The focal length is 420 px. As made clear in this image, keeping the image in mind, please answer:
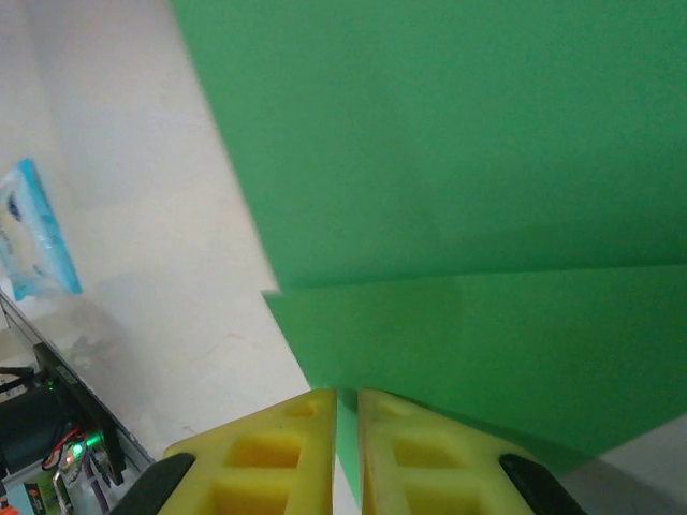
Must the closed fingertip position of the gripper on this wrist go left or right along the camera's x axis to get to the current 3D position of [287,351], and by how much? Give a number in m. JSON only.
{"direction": "left", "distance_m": 0.018}

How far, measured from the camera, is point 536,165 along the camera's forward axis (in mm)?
67

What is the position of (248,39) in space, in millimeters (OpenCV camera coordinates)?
(-23, -54, 104)

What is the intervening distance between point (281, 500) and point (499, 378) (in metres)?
0.047

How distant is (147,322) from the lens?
21.4 cm

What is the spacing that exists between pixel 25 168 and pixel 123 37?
0.607 ft

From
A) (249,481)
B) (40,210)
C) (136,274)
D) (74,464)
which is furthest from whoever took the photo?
(74,464)

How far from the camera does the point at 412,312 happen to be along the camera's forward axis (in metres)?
0.092

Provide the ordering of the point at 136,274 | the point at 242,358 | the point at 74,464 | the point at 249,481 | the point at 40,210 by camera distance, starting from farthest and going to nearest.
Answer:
the point at 74,464, the point at 40,210, the point at 136,274, the point at 242,358, the point at 249,481

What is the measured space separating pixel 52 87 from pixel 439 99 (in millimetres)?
216

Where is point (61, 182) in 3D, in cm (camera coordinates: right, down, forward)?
(-16.3, -4.3, 24.3)

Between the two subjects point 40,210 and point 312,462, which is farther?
point 40,210

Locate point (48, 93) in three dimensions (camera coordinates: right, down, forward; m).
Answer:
(-0.150, -0.084, 0.214)

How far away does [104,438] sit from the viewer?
0.345 metres

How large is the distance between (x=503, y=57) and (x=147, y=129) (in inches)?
5.15

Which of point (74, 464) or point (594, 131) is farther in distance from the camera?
point (74, 464)

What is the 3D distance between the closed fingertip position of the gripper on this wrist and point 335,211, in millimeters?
45

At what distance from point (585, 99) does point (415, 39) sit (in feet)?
0.101

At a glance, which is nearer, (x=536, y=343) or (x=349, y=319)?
(x=536, y=343)

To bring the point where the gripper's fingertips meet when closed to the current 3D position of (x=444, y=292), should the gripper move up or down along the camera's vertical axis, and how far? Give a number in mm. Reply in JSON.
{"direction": "up", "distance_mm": 27}

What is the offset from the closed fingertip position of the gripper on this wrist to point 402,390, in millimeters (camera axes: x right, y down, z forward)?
(13, -2, 7)

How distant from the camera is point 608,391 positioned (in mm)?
69

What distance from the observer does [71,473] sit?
38.7 cm

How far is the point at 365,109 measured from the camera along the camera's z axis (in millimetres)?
86

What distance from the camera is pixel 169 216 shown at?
0.161 meters

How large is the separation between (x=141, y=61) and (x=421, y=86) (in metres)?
0.111

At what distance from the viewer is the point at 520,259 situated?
74mm
